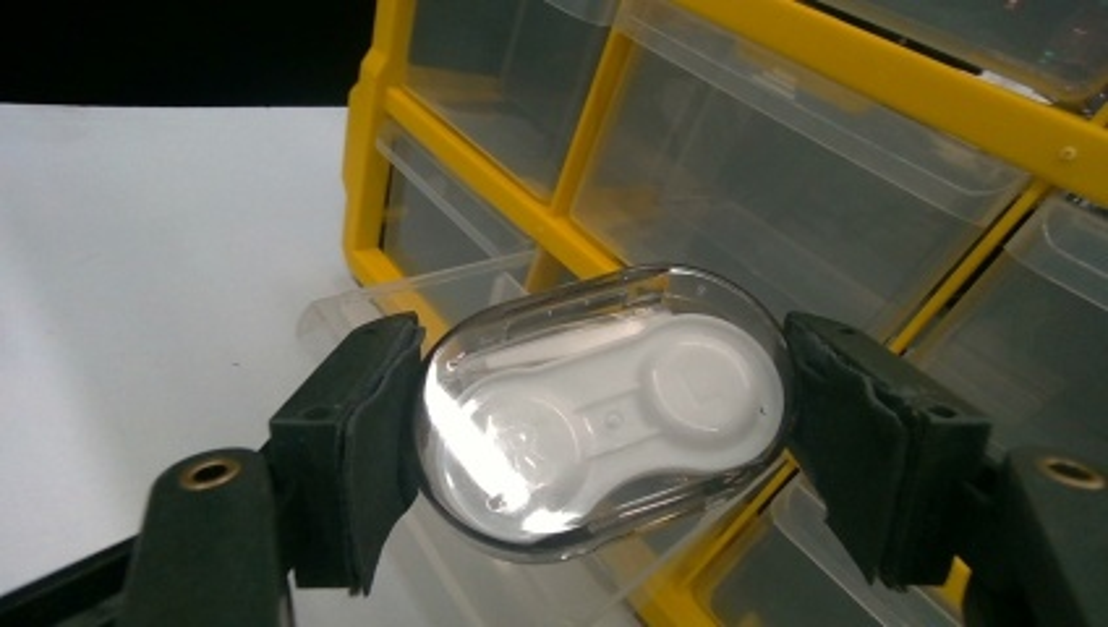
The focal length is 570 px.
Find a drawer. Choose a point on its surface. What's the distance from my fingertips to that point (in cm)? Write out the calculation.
Where the fingertips would meet: at (598, 346), depth ≈ 11.2 cm
Drawer: at (764, 178), depth ≈ 16.3 cm
Ahead = object depth - fingertip depth = 16.3 - 11.2 = 5.1 cm
Right of the fingertips ≈ 5.2 cm
Down from the fingertips ≈ -4.5 cm
Straight-line distance = sqrt(ahead^2 + right^2 + down^2) = sqrt(5.1^2 + 5.2^2 + (-4.5)^2) = 8.6 cm
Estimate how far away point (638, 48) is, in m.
0.181
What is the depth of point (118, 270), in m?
0.294
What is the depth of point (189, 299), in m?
0.295
